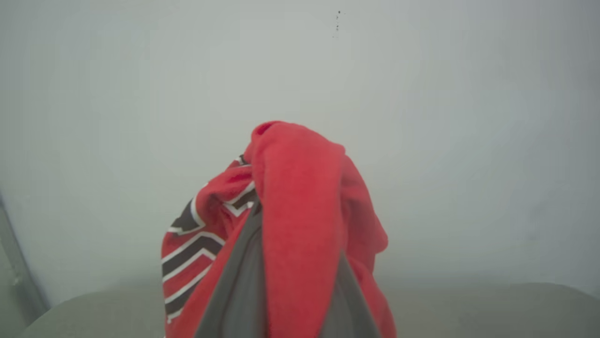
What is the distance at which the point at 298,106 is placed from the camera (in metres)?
0.493

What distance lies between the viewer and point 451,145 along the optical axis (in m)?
0.535

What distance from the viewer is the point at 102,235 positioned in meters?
0.550

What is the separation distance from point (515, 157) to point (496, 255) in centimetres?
29.3

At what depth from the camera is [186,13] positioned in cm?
43.6

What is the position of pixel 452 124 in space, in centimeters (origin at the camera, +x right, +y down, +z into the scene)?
(35.5, -8.7, 52.3)

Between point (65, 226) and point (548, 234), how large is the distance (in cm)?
130.6

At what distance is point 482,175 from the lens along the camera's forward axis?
1.839 ft

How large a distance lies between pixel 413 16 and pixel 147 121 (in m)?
0.596

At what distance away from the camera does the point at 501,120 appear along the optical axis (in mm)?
527

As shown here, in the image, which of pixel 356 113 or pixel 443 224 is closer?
pixel 356 113

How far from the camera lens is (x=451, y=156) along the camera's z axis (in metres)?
0.542

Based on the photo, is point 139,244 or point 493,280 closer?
point 139,244

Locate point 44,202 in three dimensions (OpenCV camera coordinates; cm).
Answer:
(-61.3, 9.6, 51.8)

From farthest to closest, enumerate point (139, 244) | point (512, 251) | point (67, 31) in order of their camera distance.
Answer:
1. point (512, 251)
2. point (139, 244)
3. point (67, 31)

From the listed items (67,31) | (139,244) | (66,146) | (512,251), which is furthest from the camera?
(512,251)

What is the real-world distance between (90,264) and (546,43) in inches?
48.72

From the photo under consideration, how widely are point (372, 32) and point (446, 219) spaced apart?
19.43 inches

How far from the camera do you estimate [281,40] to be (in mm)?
457

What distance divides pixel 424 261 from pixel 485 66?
50.8cm

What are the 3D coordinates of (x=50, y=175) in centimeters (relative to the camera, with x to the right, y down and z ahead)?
(-57.3, 3.2, 50.0)

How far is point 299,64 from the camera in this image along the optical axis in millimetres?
471

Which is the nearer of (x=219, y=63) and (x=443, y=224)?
(x=219, y=63)
